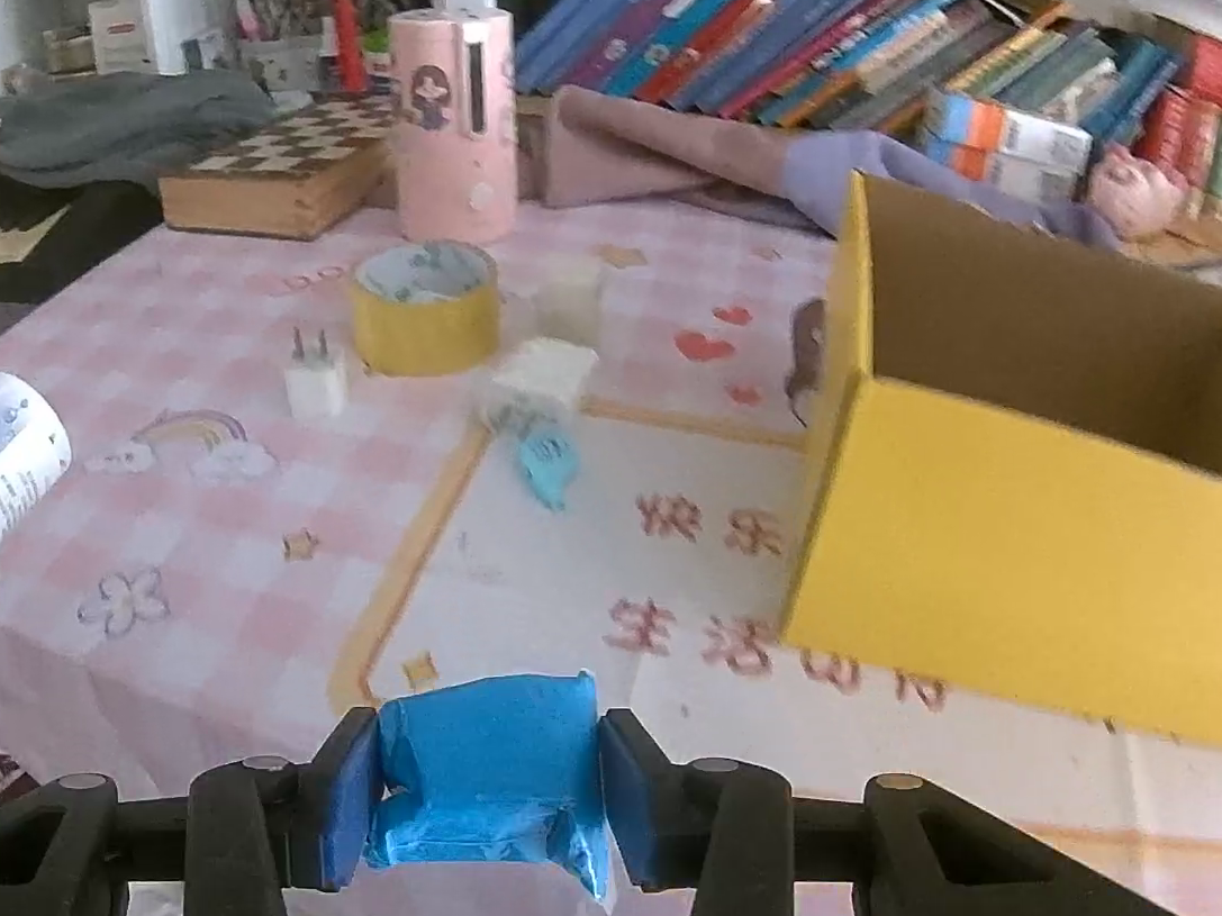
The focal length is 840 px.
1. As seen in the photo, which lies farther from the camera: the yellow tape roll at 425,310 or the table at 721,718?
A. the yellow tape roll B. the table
A.
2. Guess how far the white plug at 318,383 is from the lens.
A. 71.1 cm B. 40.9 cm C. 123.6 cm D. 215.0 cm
B.
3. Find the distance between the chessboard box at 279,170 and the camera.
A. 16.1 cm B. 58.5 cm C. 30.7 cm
B.
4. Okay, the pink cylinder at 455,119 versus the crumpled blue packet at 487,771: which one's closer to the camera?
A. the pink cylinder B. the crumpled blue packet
B.
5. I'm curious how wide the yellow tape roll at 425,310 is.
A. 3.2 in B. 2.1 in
A.
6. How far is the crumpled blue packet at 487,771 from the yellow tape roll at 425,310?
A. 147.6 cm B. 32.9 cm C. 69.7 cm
B.
